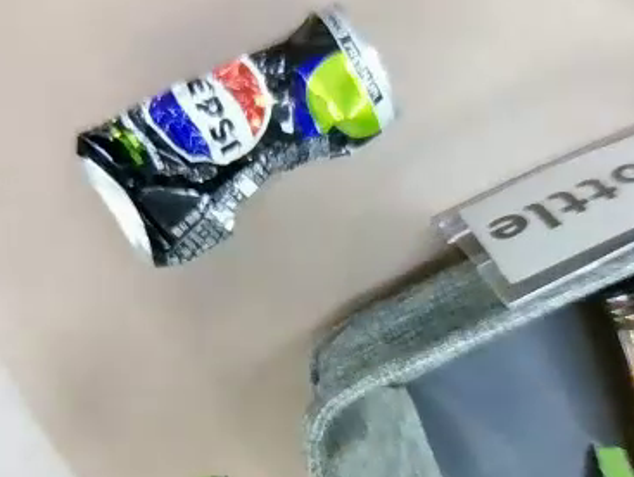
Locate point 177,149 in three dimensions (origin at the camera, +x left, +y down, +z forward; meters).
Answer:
(0.054, -0.035, 0.240)

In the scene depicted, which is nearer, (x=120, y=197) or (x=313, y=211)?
(x=120, y=197)

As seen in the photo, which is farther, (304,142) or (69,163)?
(69,163)

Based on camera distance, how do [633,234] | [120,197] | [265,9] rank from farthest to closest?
[265,9] > [120,197] > [633,234]

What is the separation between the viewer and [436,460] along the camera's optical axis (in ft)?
0.967

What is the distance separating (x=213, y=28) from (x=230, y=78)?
0.182 ft

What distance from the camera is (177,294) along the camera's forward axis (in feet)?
0.949

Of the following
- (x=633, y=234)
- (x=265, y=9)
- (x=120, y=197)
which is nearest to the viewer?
(x=633, y=234)

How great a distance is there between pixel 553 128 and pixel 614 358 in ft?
0.358

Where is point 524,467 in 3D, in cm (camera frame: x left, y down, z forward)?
(-10.9, 11.6, 29.7)

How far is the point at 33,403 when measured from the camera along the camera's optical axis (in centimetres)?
29.6

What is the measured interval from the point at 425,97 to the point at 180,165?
4.46 inches

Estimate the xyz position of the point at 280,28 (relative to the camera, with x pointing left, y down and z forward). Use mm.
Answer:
(16, -95, 272)

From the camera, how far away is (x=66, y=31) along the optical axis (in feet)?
0.885

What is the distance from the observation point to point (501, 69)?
0.275 m

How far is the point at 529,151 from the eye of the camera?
0.281 m

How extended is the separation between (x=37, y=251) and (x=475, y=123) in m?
0.216

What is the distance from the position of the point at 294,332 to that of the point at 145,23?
0.160 meters

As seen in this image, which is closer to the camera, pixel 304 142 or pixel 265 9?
pixel 304 142

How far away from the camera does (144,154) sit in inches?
9.40

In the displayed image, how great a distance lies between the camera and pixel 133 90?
0.275 metres

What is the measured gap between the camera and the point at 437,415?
291 millimetres
